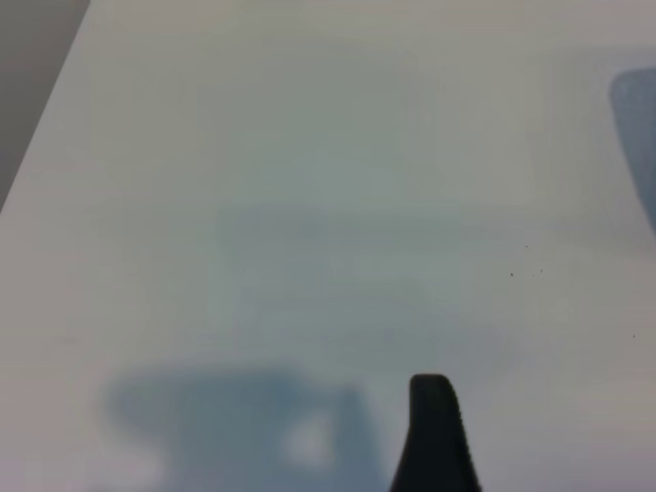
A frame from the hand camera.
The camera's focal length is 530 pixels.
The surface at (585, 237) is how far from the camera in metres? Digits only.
0.298
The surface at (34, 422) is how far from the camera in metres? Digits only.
0.244
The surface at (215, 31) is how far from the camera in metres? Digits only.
0.387
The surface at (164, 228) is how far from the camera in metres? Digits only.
0.299
